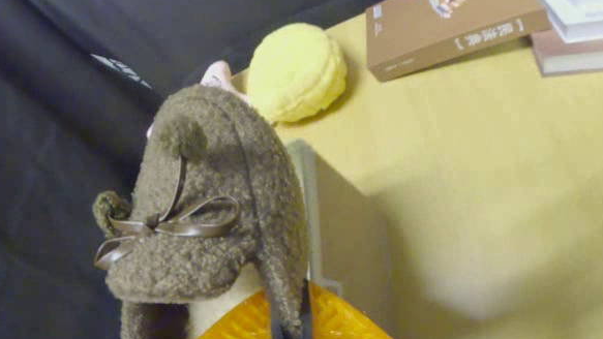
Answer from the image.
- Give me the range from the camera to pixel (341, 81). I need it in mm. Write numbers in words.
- four hundred seventy-one millimetres
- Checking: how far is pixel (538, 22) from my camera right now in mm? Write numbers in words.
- three hundred eleven millimetres
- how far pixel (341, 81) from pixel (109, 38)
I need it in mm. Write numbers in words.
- seven hundred twenty-eight millimetres
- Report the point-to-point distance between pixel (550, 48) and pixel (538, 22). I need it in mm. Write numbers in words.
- forty-one millimetres
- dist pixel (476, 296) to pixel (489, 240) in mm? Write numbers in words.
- sixty-eight millimetres
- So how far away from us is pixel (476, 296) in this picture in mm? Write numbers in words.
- two hundred eighty-six millimetres
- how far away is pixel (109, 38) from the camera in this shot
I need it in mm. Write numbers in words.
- seven hundred seventy-nine millimetres
